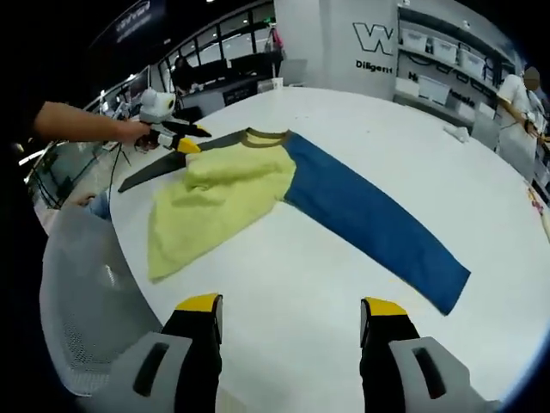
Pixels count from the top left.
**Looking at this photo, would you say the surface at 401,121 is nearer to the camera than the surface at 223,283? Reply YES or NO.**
NO.

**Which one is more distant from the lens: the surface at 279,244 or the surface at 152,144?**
The surface at 152,144.

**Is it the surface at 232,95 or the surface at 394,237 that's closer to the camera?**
The surface at 394,237.

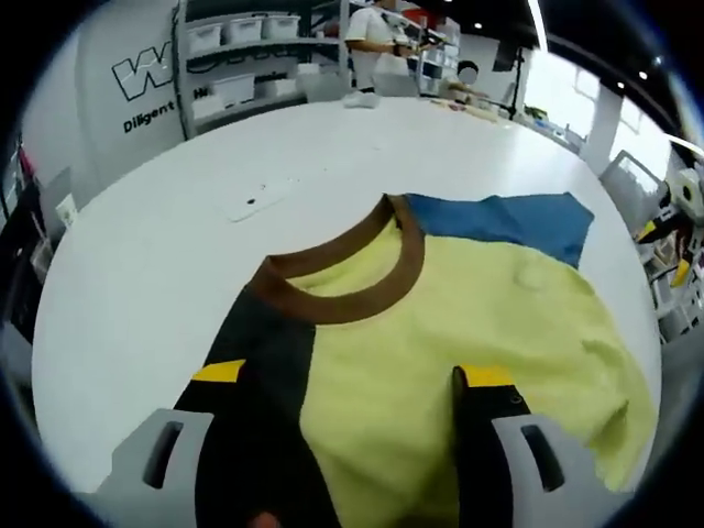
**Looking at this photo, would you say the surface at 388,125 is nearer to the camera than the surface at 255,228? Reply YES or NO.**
NO.

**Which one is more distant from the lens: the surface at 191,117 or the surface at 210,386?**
The surface at 191,117.

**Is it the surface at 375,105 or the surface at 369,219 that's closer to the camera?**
The surface at 369,219.

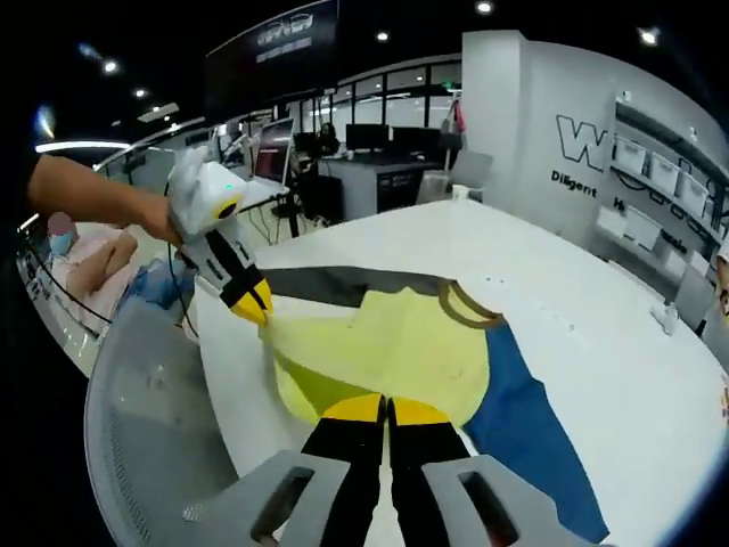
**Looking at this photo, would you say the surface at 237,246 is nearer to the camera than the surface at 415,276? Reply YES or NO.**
YES.

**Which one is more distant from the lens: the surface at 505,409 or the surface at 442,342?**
The surface at 442,342.

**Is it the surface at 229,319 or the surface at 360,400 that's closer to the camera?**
The surface at 360,400.

